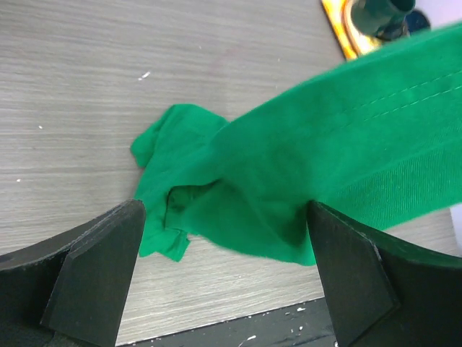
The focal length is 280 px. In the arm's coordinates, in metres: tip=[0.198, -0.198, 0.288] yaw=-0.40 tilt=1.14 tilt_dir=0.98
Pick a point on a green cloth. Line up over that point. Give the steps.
Green cloth: pixel (362, 140)
Spot straight below the gripper: (156, 227)
Gap right in the picture ≈ 0.055 m
Gap up in the picture ≈ 0.032 m
Picture right, in the arm's axes = (cos(yaw), sin(yaw)) = (cos(-0.40), sin(-0.40)) = (0.921, -0.389)
Picture up, in the arm's axes = (-sin(yaw), cos(yaw)) = (0.389, 0.921)
Move = gap right × picture right + gap up × picture up = 0.055 × (0.921, -0.389) + 0.032 × (0.389, 0.921) = (0.063, 0.008) m
Goal = tip + move = (0.198, -0.198) + (0.063, 0.008) = (0.261, -0.190) m
Distance to move = √(0.063² + 0.008²) = 0.064 m
Lined up to begin with (within 0.02 m)? 0.064 ≥ 0.02, so no
